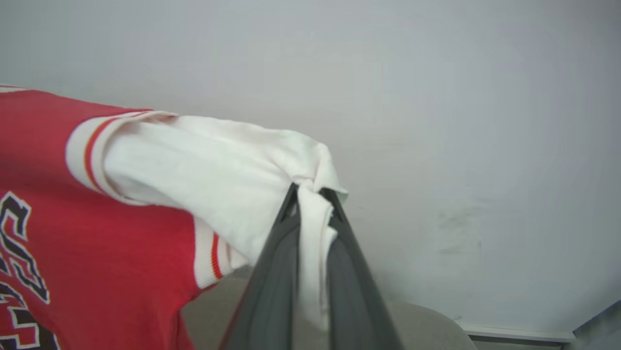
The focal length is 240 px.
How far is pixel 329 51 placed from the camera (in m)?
0.326

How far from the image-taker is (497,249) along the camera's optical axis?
0.504m

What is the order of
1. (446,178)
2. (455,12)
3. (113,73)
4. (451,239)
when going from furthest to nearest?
1. (451,239)
2. (446,178)
3. (113,73)
4. (455,12)

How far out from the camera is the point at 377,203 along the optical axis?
0.466 m

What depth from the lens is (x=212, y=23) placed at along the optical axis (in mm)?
313

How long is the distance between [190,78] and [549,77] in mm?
532

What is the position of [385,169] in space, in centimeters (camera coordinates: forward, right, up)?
(42.3, 13.6, 0.4)

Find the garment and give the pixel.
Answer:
(218, 169)

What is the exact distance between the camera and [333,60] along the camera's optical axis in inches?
13.08

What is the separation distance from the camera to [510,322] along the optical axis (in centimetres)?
56.9

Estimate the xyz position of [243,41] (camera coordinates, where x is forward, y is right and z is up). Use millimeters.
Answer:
(323, -90, 179)

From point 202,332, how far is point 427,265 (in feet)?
1.523

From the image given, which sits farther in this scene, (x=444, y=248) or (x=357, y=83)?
(x=444, y=248)

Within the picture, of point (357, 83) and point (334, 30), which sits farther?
point (357, 83)

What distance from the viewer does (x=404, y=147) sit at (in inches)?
15.68

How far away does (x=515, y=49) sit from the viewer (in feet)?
1.022

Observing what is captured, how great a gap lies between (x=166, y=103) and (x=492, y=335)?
2.883ft

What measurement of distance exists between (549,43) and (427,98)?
0.566 feet
